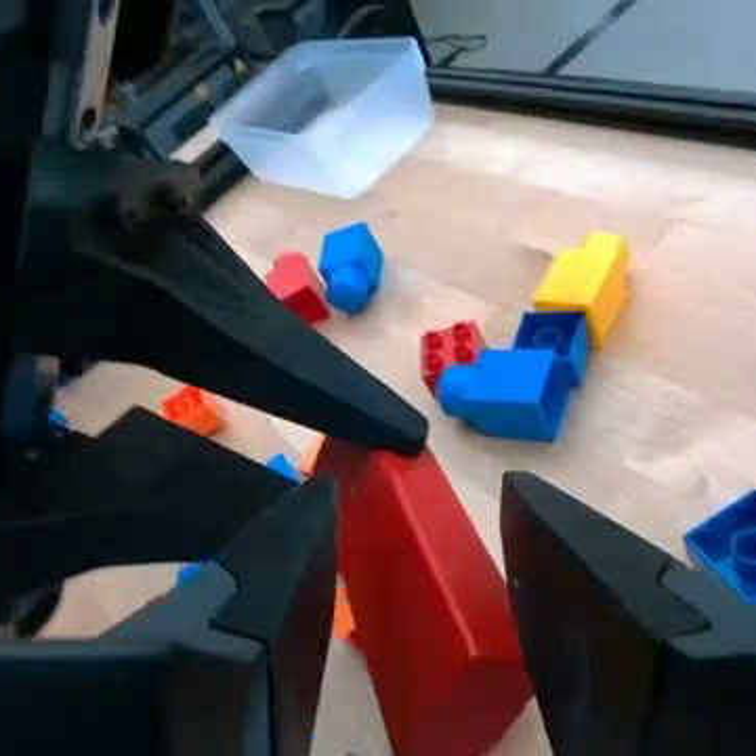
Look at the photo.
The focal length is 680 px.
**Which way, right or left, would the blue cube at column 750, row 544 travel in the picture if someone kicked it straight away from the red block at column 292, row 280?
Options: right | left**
right

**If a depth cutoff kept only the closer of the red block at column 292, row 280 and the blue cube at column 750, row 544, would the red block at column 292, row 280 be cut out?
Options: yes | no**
yes

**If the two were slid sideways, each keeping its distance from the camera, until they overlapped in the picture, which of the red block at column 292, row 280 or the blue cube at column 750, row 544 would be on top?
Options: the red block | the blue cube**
the blue cube

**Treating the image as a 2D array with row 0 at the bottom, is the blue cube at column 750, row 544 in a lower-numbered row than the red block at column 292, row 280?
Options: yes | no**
yes

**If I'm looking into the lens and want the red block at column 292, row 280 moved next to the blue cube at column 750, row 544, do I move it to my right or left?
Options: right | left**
left

